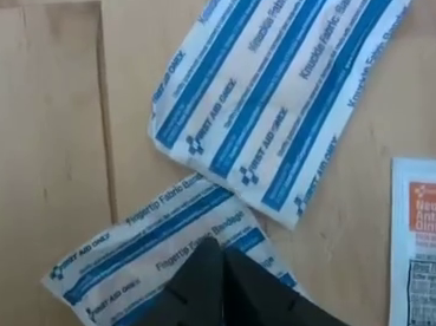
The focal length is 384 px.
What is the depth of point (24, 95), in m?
0.11
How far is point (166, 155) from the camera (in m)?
0.11
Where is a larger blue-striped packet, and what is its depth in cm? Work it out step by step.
Position in the image: (280, 86)
Edge pixels: (193, 25), (355, 108)
Span in the image = √((355 − 193)² + (108 − 25)²) = 182 px
Real span ≈ 5.5 cm
Distance = focal length × real span / span in the image = 384 × 5.5 / 182 = 11.6 cm
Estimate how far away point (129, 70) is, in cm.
11.3
